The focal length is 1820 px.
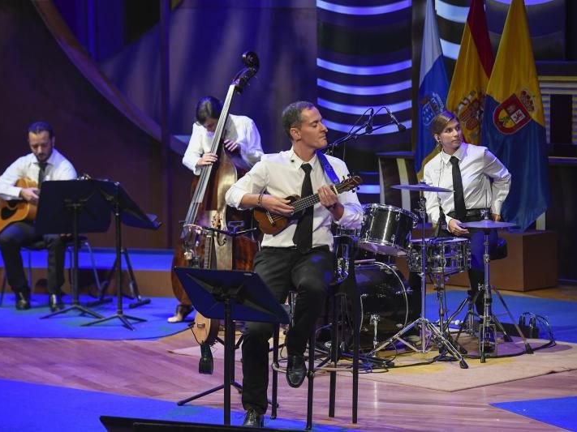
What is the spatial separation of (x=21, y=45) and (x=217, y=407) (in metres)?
10.2

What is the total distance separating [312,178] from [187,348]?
3.36 m

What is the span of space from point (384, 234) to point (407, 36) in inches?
292

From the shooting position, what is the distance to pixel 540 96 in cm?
1590

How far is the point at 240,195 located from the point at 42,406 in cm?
159

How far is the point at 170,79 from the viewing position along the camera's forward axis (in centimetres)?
1838

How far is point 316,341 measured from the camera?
11.6 m

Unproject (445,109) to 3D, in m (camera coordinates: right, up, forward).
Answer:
(1.44, 0.98, 16.70)

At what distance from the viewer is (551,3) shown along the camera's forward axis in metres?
16.7

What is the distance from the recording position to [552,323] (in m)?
13.1

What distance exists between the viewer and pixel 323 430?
8273 mm

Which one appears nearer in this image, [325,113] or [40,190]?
[40,190]

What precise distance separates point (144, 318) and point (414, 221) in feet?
12.3

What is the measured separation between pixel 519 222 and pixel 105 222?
12.3 ft

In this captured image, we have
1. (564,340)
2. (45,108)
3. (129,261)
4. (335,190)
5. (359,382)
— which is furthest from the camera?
(45,108)

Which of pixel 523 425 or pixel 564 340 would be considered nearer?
pixel 523 425

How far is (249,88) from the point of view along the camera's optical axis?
719 inches

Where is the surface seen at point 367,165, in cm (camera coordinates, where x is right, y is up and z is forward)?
(79, 50, 1825)

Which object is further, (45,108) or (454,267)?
(45,108)

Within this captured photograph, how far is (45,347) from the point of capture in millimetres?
12123

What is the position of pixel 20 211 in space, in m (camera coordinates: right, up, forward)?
(-2.27, 0.04, 15.44)

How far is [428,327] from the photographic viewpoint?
1117 centimetres

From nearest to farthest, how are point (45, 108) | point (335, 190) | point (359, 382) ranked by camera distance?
1. point (335, 190)
2. point (359, 382)
3. point (45, 108)
